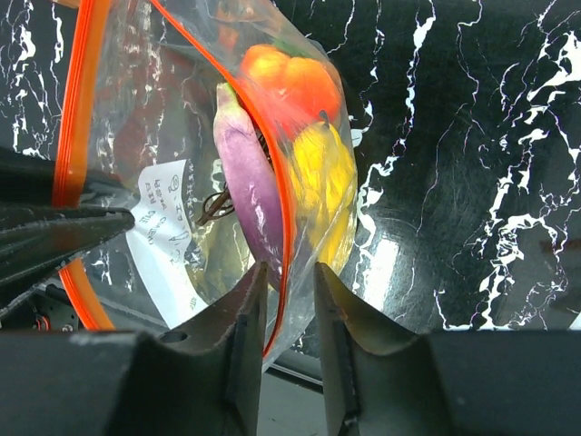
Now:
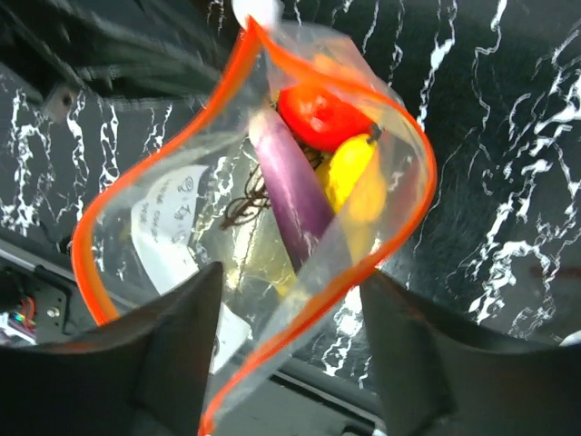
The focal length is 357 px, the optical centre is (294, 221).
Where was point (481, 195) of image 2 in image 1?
[479, 171]
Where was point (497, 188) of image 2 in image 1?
[494, 162]
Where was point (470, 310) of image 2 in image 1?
[480, 289]
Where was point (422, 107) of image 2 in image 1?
[410, 88]
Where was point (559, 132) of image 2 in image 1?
[553, 97]
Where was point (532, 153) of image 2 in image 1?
[527, 122]
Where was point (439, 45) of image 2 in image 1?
[421, 24]
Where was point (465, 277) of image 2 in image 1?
[471, 256]
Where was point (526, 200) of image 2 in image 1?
[526, 171]
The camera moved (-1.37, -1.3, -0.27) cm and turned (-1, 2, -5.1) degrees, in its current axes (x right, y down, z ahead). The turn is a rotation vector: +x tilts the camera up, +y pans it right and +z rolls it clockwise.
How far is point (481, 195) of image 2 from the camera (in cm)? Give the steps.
Same point in image 1: (479, 171)
Lens distortion: small
Corrected for the turn = (479, 171) rotated by (1, -2, 5.1) degrees = (468, 181)
Shift in y = 181 − 195 = -14 px
Pixels from centre = 181 − 221 = -40 px
Depth = (focal length × move down − pixels from centre × move ahead) ÷ shift = (357 × (-1.3) − (-40) × (-0.27)) ÷ (-14) = (-464.1 − 10.8) ÷ (-14) = -474.9 ÷ (-14) = 33.9 cm
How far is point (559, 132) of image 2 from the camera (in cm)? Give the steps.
Same point in image 1: (553, 97)
Lens distortion: small
Corrected for the turn = (553, 97) rotated by (1, -2, 5.1) degrees = (546, 116)
Shift in y = 116 − 132 = -16 px
Pixels from centre = 116 − 221 = -105 px
Depth = (focal length × move down − pixels from centre × move ahead) ÷ shift = (357 × (-1.3) − (-105) × (-0.27)) ÷ (-16) = (-464.1 − 28.35) ÷ (-16) = -492.45 ÷ (-16) = 30.8 cm
